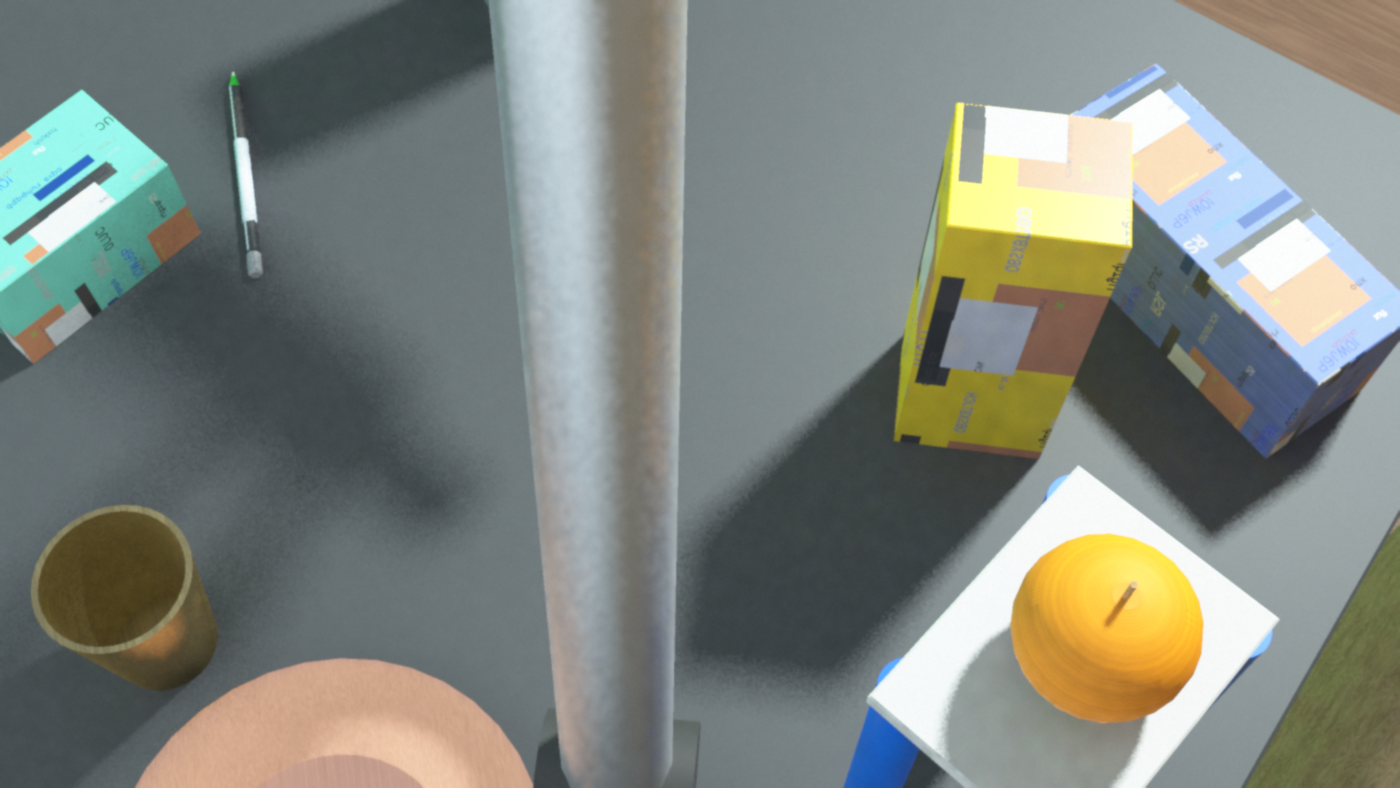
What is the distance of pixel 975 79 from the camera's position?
94.8cm

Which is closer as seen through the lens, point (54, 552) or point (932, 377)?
point (54, 552)

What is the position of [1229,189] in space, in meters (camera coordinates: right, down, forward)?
(0.268, -0.104, 0.812)

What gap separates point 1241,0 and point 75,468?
5.459ft

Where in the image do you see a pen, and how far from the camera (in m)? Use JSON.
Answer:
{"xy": [245, 179], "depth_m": 0.902}

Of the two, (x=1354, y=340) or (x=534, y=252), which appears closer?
(x=534, y=252)

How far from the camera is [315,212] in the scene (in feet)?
2.955

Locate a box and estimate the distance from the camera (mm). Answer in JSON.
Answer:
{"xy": [1241, 272], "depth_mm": 789}

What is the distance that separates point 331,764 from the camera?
74.8 centimetres

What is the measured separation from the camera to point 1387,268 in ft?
2.907

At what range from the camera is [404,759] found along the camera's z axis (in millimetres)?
748

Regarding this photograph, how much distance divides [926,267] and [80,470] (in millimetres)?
442

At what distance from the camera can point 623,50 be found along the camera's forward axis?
1.060 feet

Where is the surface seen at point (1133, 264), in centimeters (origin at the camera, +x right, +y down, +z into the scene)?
(22.7, -6.8, 83.9)

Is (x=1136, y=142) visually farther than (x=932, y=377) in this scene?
Yes

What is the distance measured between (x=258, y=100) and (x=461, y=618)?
0.349 m

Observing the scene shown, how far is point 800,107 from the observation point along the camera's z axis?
3.075ft

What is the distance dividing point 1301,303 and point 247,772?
1.803 feet

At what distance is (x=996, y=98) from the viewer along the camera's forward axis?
941mm
